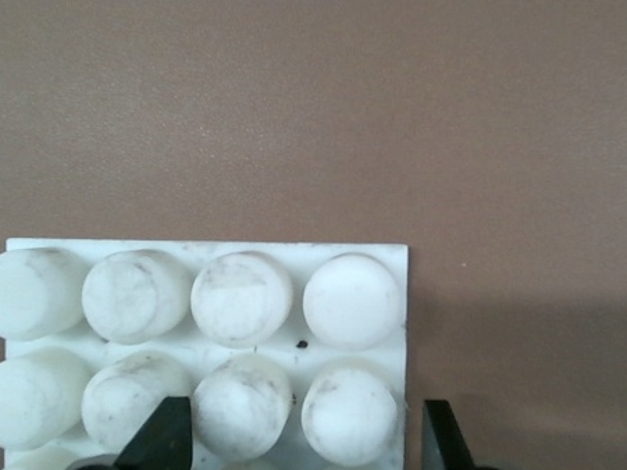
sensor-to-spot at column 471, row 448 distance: 16.7 centimeters
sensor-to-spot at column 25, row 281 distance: 15.8 centimeters
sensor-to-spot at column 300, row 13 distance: 17.2 centimeters
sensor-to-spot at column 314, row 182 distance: 17.2 centimeters
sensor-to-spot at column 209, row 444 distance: 15.6 centimeters
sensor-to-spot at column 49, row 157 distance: 18.3 centimeters
